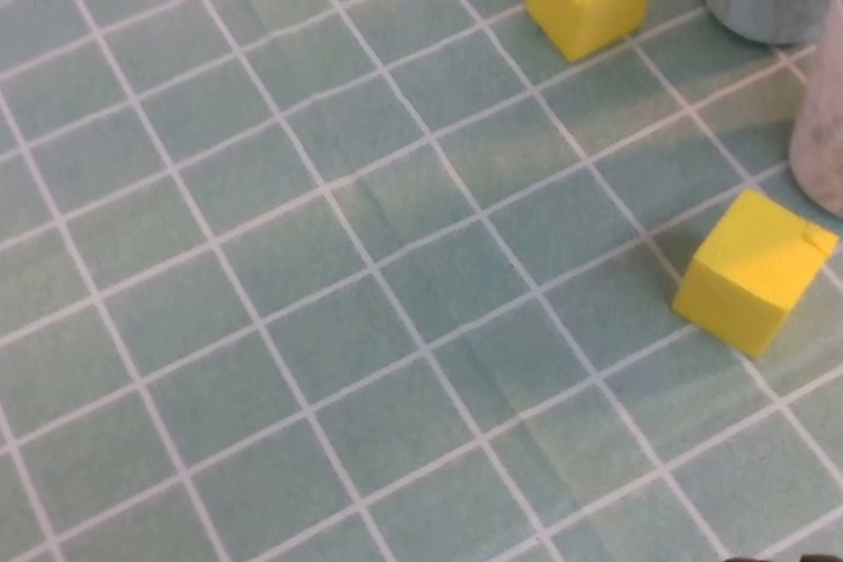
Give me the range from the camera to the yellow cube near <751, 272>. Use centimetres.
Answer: 31
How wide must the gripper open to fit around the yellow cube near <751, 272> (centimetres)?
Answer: 4
